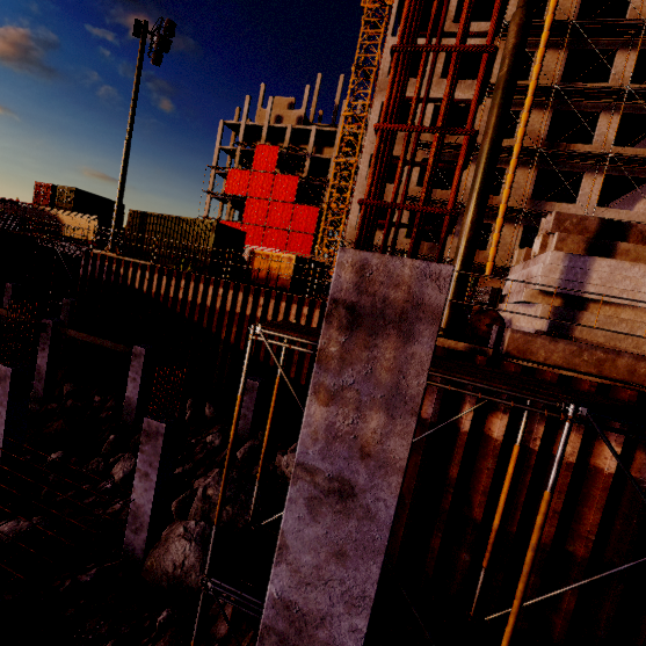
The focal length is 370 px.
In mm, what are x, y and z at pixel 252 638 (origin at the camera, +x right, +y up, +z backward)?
(-1322, -5847, -6862)

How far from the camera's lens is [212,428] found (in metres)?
15.0

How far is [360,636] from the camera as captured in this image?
2.09 metres

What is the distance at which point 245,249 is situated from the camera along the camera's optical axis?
3066cm

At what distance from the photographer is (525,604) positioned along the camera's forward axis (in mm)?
5938

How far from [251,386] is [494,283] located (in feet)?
71.3

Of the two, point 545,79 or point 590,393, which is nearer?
point 590,393

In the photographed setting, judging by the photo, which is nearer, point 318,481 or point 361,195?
point 318,481

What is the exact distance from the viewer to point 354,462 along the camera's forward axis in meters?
2.06

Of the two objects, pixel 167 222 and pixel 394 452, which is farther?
pixel 167 222

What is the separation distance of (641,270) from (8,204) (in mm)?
47338

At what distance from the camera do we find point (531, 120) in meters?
26.9

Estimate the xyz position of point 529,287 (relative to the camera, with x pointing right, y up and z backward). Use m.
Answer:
(5.08, 0.90, -9.42)

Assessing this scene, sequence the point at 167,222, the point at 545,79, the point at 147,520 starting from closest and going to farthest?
the point at 147,520 < the point at 167,222 < the point at 545,79

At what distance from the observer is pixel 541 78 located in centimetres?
2660

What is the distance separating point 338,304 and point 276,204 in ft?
186

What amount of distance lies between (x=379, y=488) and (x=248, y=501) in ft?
30.5

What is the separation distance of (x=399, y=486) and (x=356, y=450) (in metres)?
0.28

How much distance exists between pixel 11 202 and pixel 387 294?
4468 cm

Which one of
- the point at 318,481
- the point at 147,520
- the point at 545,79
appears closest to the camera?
the point at 318,481

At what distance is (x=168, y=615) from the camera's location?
7560 millimetres

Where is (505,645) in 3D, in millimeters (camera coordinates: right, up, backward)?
(2158, -3834, -4553)

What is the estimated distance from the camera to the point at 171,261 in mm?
18250
